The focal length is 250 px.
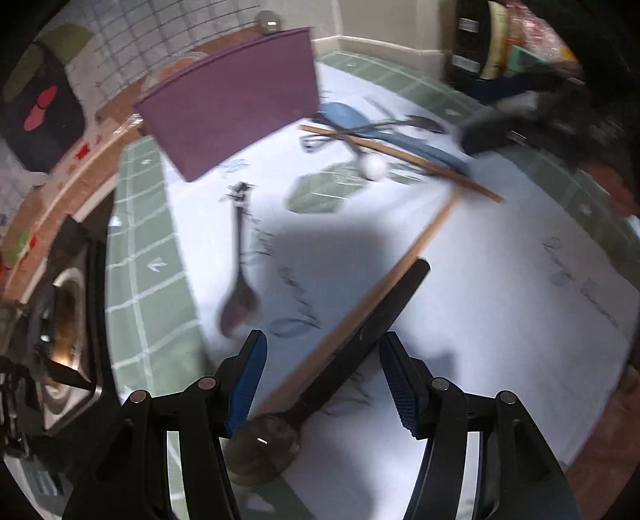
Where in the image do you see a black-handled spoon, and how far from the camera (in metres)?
[343,360], 0.121 metres

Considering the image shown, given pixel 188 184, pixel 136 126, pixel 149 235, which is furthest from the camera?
pixel 136 126

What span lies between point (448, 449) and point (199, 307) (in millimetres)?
153

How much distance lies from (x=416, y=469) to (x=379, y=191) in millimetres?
182

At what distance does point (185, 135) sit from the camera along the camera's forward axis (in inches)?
6.74

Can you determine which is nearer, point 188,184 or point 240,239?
point 240,239

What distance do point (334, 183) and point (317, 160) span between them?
34 millimetres

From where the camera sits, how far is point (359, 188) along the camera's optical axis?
177mm

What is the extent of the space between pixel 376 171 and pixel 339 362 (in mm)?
135

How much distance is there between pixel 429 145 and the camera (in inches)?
7.62

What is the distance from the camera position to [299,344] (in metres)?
0.128

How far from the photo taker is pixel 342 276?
14.4 centimetres

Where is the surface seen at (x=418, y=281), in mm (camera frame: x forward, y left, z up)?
(135, -57, -6)

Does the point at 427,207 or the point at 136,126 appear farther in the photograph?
the point at 136,126

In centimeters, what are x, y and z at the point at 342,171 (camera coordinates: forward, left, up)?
(18.8, -1.7, 8.1)

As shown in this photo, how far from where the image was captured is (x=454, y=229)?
148 millimetres

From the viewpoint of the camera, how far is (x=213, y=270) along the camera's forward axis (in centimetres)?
16.0

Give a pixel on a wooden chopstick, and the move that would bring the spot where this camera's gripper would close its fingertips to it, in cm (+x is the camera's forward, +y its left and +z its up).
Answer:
[359, 308], offset (0.3, -2.2, 1.4)

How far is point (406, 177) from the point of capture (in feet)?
0.580
